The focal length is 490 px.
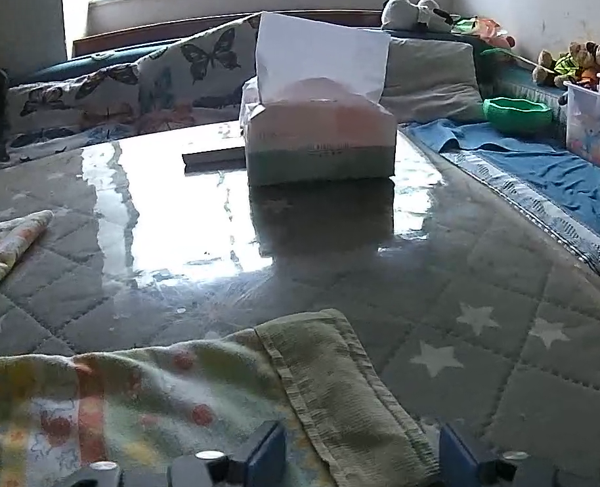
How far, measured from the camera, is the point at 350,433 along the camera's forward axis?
0.164 metres

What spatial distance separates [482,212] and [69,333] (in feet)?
0.925

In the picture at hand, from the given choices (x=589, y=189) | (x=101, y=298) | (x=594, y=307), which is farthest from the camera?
(x=589, y=189)

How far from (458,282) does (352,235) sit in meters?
0.079

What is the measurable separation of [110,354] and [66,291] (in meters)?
0.093

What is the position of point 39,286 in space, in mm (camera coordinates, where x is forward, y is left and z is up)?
(279, 167, -21)

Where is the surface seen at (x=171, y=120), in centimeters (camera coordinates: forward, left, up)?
(175.7, 48.6, 46.8)

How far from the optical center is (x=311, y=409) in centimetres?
17.7

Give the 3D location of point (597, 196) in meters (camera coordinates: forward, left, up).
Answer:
(1.128, -0.778, 0.151)

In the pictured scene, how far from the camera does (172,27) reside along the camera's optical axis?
2164 mm

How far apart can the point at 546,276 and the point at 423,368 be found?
0.381 feet

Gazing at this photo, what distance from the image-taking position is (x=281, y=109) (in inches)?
14.66

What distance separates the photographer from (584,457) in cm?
14.6

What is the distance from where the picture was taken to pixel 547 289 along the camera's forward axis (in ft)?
0.809

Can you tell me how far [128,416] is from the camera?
18.1 centimetres

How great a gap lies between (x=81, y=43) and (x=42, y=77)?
38.7cm

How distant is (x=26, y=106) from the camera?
1.677 meters

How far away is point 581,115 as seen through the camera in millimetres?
1380

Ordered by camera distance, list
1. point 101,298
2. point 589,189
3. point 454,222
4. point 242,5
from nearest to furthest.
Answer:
point 101,298 → point 454,222 → point 589,189 → point 242,5

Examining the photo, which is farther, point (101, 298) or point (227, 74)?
point (227, 74)

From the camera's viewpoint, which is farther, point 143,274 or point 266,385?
point 143,274

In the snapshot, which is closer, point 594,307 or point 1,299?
point 594,307

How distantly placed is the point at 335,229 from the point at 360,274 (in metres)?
0.060
